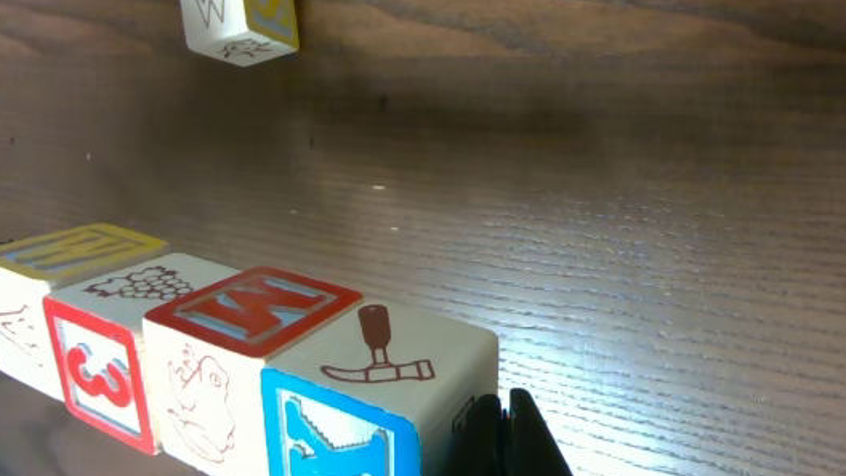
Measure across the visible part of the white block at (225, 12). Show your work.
Actual size ≈ 4.2 cm
Edges: (182, 19), (293, 3)
Size in the image = √((293 − 182)² + (19 − 3)²) = 112 px
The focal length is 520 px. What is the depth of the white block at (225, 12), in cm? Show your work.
Depth = focal length × actual size / size in the image = 520 × 4.2 / 112 = 19.5 cm
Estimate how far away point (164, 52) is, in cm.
24.3
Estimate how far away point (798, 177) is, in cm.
16.1
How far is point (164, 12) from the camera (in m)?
0.241
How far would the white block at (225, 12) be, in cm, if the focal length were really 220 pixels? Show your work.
Depth = focal length × actual size / size in the image = 220 × 4.2 / 112 = 8.2 cm
